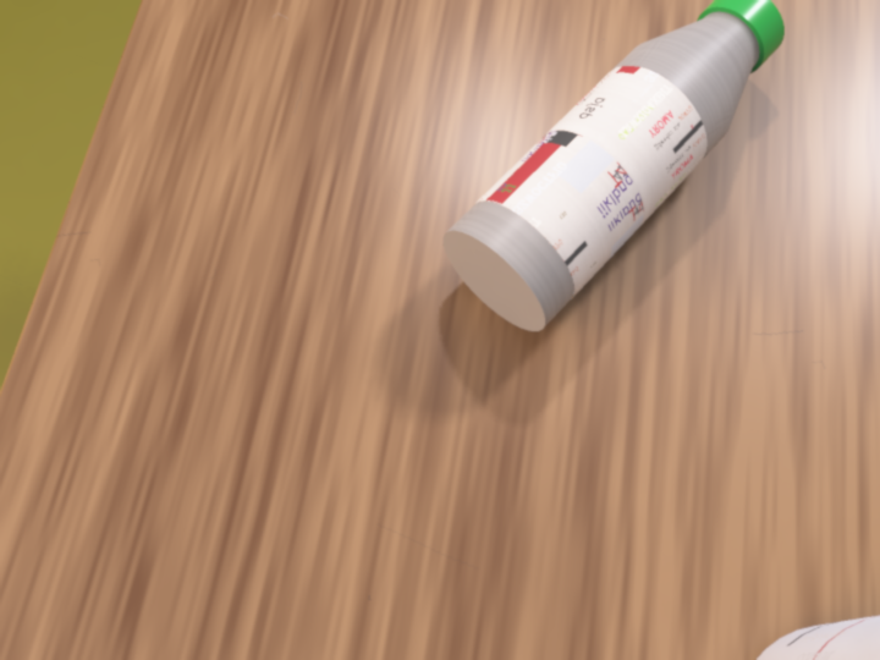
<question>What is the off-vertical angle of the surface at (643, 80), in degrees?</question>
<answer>75</answer>
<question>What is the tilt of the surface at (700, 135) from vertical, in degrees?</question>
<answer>31</answer>
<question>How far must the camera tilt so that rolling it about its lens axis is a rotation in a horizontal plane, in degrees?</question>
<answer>22</answer>
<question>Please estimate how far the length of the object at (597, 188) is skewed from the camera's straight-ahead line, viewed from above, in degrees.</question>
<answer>47</answer>
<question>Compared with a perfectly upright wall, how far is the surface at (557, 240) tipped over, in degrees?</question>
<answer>60</answer>
